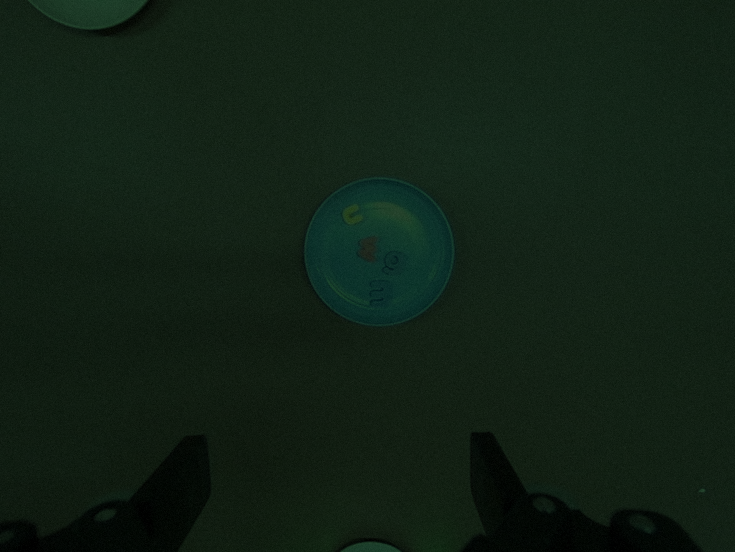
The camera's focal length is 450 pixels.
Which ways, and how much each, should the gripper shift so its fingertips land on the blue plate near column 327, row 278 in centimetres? Expressed in the hand's own frame, the displacement to the blue plate near column 327, row 278 is 4.2 cm to the left, 0.8 cm up and 44.6 cm forward.
